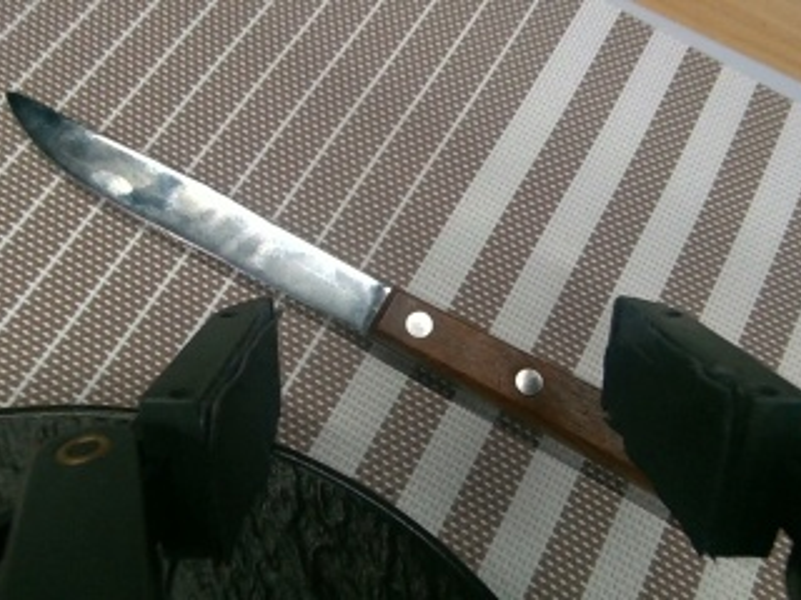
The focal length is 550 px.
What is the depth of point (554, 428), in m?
0.121
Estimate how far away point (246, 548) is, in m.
0.100
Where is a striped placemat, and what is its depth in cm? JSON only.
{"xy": [504, 146], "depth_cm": 14.9}
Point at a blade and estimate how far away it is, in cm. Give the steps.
Location: (151, 191)
Edges: (17, 119), (377, 311)
Apparent size = sqrt((377 - 17)**2 + (311 - 119)**2) = 408 px
Actual size ~ 10.4 cm
Depth = focal length * actual size / apparent size = 550 * 10.4 / 408 = 14.0 cm
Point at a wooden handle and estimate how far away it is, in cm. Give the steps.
Location: (429, 336)
Edges: (508, 410), (537, 358)
Apparent size = sqrt((537 - 508)**2 + (410 - 358)**2) = 60 px
Actual size ~ 1.4 cm
Depth = focal length * actual size / apparent size = 550 * 1.4 / 60 = 12.8 cm
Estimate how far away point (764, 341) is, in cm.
14.1
